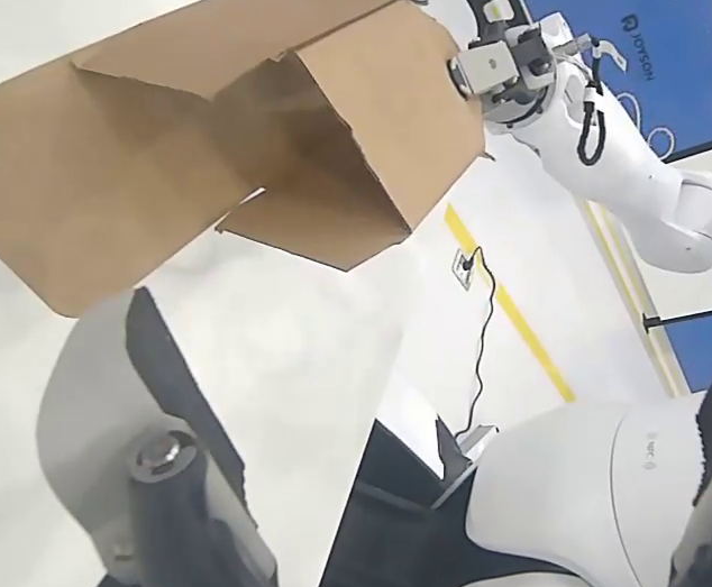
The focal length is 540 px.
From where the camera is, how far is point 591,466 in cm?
48.8

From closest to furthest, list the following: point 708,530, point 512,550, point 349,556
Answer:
point 708,530, point 512,550, point 349,556

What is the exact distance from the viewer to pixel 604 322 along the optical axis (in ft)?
10.303

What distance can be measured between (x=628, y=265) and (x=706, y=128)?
1.145 meters

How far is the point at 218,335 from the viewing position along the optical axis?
418mm

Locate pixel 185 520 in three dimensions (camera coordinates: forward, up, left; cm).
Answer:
(7.9, -3.1, 2.3)

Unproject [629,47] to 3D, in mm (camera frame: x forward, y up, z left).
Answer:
(2728, 1366, -1482)

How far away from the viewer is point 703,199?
19.60 inches

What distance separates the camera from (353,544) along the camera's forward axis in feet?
2.794

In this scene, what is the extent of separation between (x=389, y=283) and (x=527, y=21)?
1.015ft

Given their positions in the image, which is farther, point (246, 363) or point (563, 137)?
point (246, 363)

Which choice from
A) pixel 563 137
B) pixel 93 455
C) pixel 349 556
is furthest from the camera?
pixel 349 556

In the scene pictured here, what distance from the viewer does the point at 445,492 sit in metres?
0.908

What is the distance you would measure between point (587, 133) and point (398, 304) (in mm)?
287

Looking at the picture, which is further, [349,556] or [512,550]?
[349,556]

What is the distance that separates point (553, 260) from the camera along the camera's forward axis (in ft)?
8.915

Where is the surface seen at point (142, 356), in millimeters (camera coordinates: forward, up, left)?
(102, -11, 37)

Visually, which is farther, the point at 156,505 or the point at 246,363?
the point at 246,363

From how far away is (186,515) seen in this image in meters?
0.079

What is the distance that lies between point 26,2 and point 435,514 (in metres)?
0.831

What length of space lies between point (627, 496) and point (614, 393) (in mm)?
2930

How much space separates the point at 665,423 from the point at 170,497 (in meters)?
0.503

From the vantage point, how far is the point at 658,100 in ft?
9.340
